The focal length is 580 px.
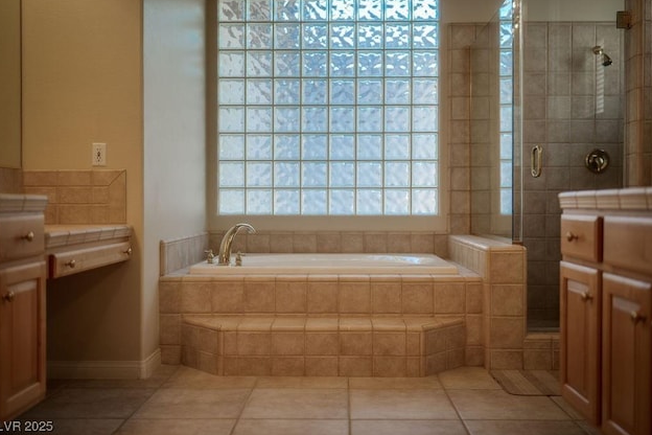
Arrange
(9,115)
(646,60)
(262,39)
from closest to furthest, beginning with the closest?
1. (9,115)
2. (646,60)
3. (262,39)

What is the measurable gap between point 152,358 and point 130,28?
1.56 m

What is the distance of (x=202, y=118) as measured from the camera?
3792mm

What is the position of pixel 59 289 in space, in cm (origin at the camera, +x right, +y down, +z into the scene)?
(-125, 33, 273)

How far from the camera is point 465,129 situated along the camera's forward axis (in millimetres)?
3847

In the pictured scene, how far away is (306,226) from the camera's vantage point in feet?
12.9

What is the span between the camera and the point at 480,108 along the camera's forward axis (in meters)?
3.62

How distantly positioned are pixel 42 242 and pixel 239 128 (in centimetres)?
223

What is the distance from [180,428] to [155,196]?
1209 millimetres

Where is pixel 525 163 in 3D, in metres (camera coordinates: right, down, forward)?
(1.03, -0.28, 3.02)

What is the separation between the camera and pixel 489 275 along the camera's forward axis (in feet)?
9.42

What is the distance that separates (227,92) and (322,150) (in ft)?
2.45

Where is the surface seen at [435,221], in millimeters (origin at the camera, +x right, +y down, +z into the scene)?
(732, 24, 3902)

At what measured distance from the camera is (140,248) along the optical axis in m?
2.73

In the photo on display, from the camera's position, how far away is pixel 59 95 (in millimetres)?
2702

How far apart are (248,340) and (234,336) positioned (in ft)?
0.22

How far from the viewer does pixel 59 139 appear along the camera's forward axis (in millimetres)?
2709

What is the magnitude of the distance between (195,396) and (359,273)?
3.47ft

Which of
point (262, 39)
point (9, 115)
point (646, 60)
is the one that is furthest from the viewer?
point (262, 39)

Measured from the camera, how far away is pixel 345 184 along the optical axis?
393 centimetres

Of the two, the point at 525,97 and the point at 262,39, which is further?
the point at 262,39

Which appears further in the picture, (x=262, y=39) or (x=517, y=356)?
(x=262, y=39)
